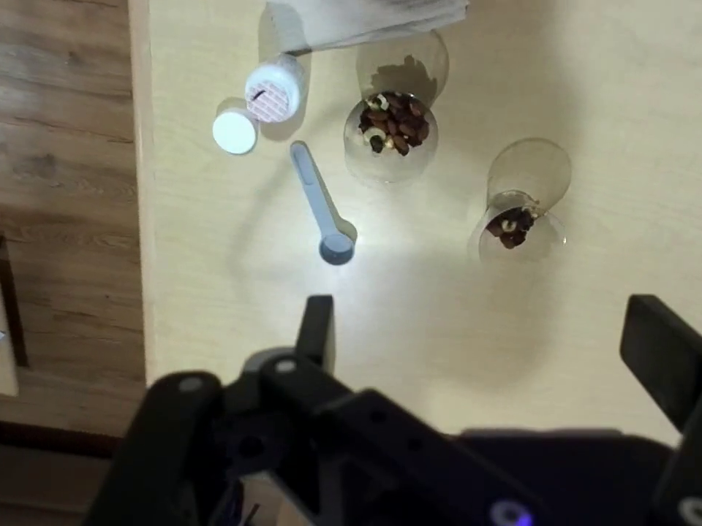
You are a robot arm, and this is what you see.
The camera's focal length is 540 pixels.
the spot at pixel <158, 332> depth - 72.3 centimeters
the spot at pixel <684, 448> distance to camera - 8.1 centimeters
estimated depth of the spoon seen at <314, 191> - 59.1 centimeters
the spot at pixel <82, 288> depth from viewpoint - 166.0 centimeters
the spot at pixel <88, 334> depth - 175.0 centimeters
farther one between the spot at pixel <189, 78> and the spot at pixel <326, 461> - The spot at pixel <189, 78>
